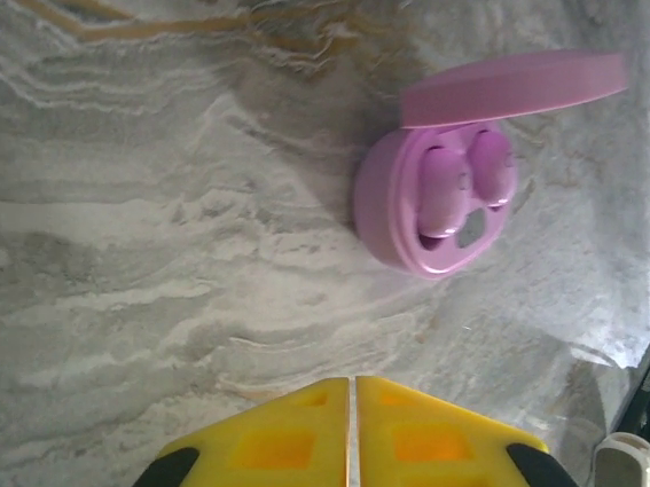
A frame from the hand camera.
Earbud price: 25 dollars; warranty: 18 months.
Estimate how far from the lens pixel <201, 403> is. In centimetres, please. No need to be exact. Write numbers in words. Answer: Nine centimetres
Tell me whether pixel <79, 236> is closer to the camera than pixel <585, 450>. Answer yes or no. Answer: Yes
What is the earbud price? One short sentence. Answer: The earbud price is 25 dollars.
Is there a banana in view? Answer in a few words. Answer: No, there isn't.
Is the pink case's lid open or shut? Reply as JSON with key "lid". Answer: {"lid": "open"}
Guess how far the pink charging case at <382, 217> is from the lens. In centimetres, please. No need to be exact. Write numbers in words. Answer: Ten centimetres
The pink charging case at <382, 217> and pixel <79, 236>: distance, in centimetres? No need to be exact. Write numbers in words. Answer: Six centimetres
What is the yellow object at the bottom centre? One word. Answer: Gripper
